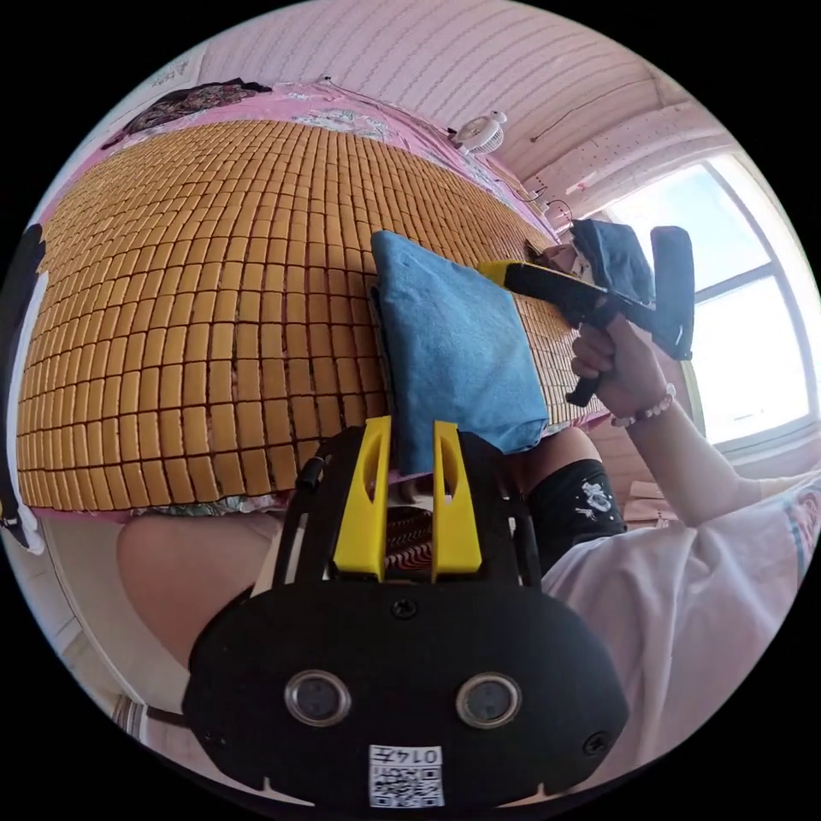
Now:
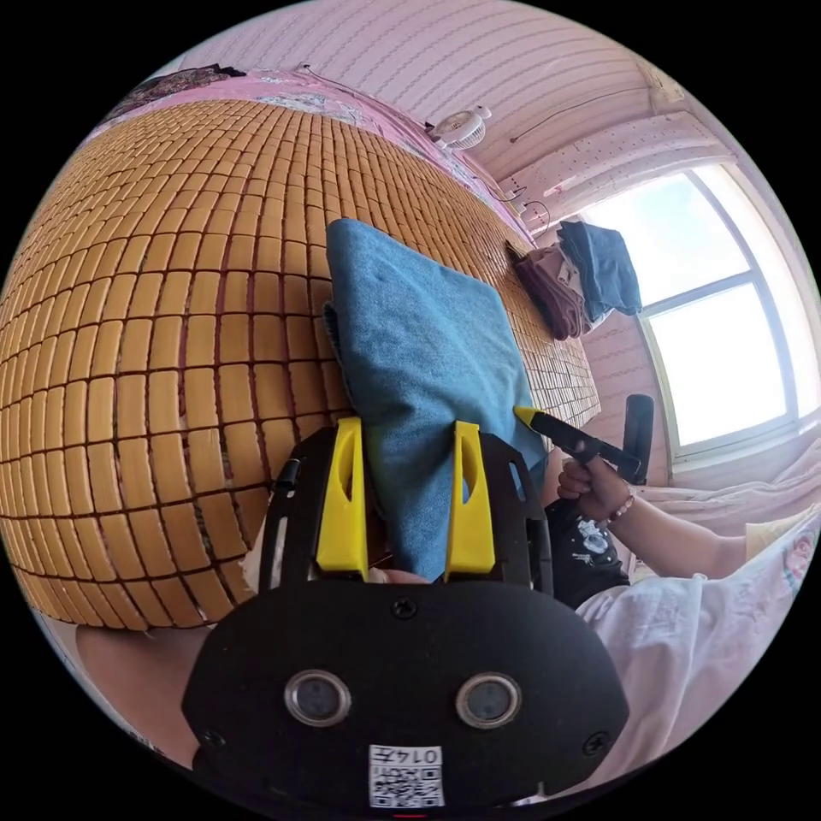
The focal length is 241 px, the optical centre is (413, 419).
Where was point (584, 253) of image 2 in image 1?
[594, 248]
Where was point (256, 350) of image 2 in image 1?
[332, 317]
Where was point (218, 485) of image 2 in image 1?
[305, 392]
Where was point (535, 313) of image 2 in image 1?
[552, 304]
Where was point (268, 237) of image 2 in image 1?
[333, 245]
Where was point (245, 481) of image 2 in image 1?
[323, 392]
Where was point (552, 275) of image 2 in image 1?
[566, 270]
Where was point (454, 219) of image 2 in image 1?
[475, 223]
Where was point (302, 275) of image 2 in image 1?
[359, 272]
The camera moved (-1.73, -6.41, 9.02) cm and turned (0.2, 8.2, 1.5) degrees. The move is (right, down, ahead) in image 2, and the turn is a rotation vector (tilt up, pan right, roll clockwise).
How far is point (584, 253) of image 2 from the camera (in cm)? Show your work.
In image 1: (594, 248)
Lens distortion: too large to triangulate
Depth ≈ 45.8 cm
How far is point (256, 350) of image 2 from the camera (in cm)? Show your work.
In image 1: (332, 317)
Lens distortion: too large to triangulate
Depth ≈ 15.1 cm
